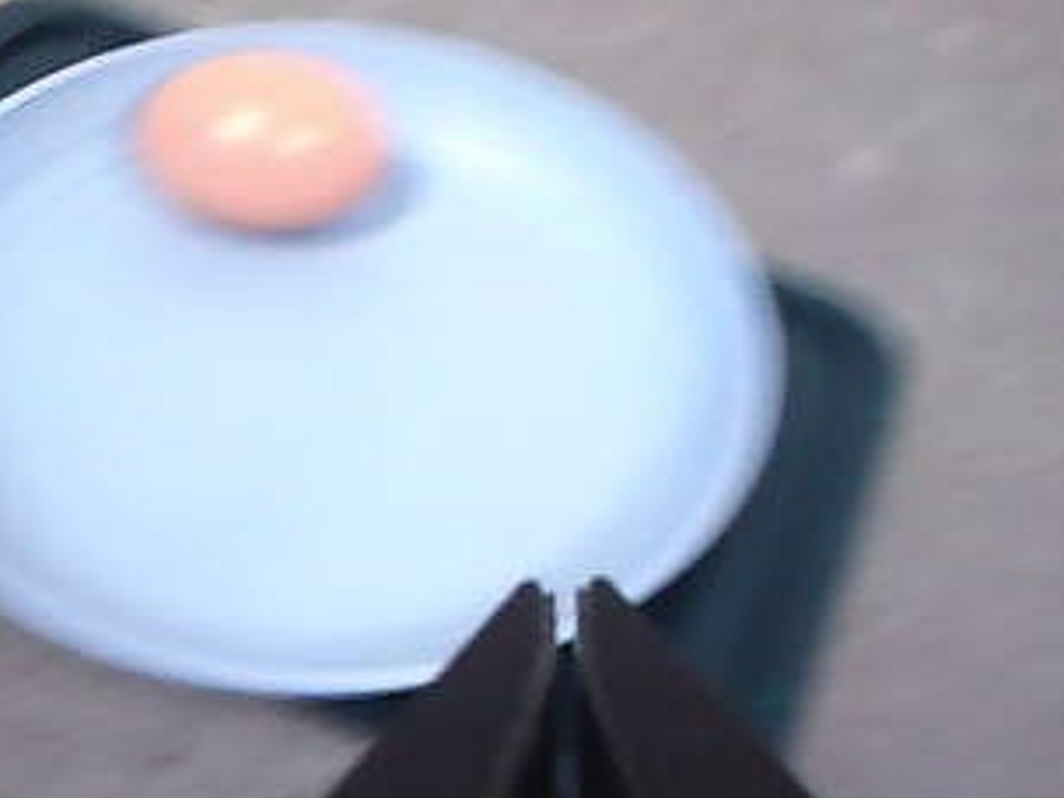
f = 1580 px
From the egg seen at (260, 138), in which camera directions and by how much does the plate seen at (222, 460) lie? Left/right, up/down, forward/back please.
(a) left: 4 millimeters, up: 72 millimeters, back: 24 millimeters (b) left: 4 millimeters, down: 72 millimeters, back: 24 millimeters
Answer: (b) left: 4 millimeters, down: 72 millimeters, back: 24 millimeters
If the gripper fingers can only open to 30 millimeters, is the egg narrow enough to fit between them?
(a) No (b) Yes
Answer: (a) No
